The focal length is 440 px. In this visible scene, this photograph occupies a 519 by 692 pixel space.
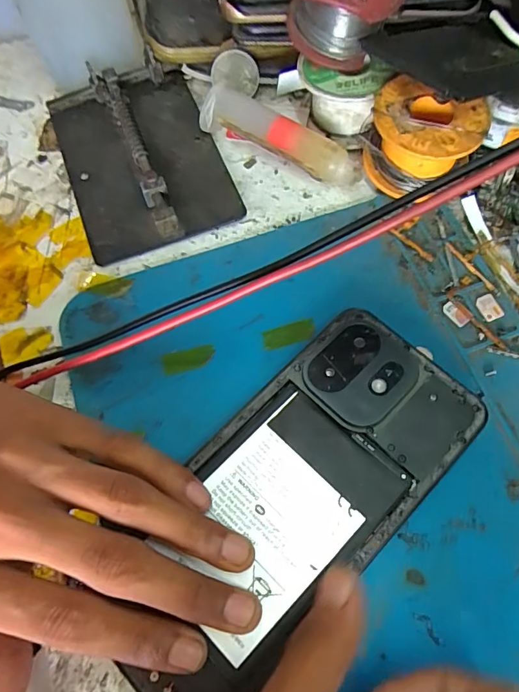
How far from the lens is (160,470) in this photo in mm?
158

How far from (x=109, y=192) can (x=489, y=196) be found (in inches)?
7.66

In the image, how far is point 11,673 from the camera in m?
0.15

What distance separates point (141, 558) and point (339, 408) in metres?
0.09

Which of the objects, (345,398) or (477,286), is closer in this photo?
(345,398)

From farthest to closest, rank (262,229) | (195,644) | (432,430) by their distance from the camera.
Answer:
(262,229) > (432,430) > (195,644)

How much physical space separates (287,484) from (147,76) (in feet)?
0.82

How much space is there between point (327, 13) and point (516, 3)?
0.396 ft

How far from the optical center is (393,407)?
17.4cm

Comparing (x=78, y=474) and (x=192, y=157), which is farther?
(x=192, y=157)

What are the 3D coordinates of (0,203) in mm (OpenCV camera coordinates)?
(-136, -73, 247)

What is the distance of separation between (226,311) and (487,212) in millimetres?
136

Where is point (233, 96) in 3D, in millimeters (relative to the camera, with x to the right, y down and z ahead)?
(-12, -128, 246)

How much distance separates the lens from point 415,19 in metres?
0.25

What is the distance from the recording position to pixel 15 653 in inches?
5.95

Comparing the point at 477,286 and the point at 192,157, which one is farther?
the point at 192,157

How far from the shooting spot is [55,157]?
0.853 feet

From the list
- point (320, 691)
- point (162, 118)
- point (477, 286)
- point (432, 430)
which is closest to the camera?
point (320, 691)

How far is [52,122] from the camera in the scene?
0.883 feet

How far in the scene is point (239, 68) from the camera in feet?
0.89

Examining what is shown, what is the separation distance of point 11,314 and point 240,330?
0.361ft

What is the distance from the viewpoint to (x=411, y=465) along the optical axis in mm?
165

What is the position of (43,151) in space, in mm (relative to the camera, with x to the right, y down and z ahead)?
(-119, -106, 263)
